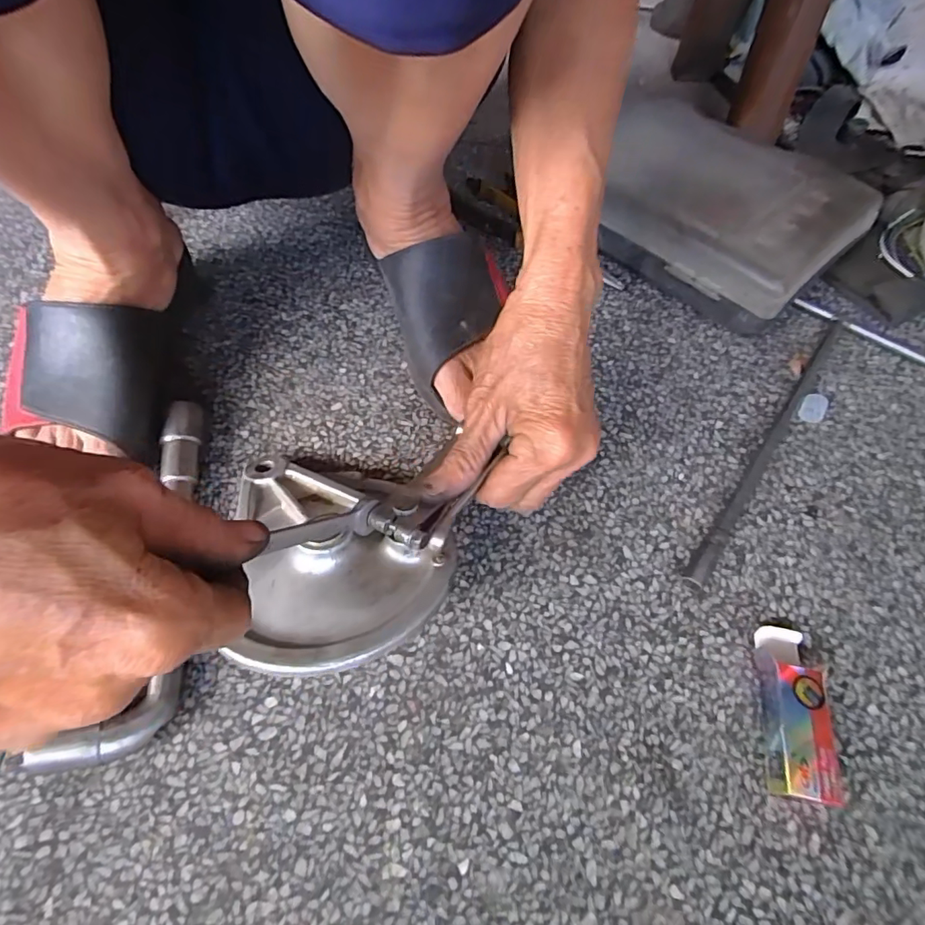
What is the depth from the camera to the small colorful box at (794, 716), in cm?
27.6
